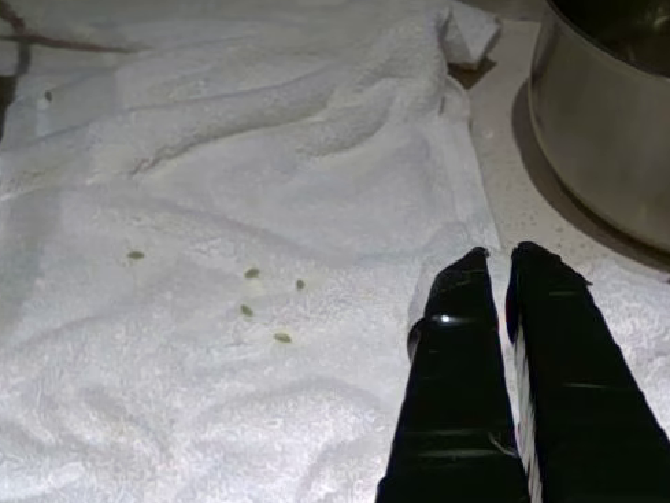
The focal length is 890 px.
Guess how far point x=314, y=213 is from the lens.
~0.495 meters
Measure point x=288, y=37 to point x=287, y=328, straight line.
~0.252 meters
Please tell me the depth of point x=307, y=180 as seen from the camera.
~0.516 meters
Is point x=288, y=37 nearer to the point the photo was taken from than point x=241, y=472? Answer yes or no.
no
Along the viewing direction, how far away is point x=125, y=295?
~0.444 meters
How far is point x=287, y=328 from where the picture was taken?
~0.426 meters
